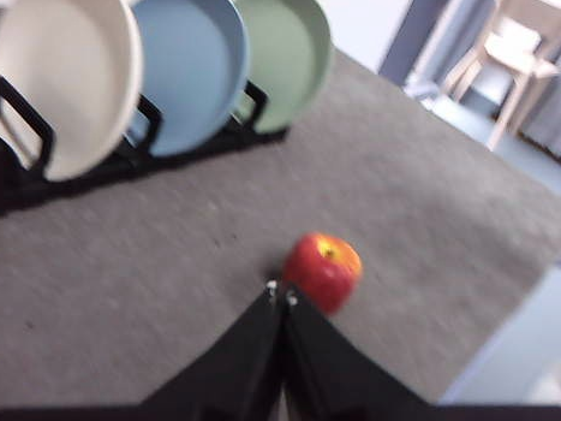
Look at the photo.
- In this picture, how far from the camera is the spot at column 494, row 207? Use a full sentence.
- The spot at column 494, row 207 has a depth from the camera of 83.0 cm.
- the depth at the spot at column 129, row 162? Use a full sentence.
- Measured from the camera, the spot at column 129, row 162 is 57.0 cm away.
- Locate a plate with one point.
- column 65, row 67
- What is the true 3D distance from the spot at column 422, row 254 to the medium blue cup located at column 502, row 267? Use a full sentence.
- No medium blue cup in view, so I can't say.
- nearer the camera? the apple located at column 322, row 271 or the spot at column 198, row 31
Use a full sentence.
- For the apple located at column 322, row 271 versus the spot at column 198, row 31, closer to the camera is the apple located at column 322, row 271.
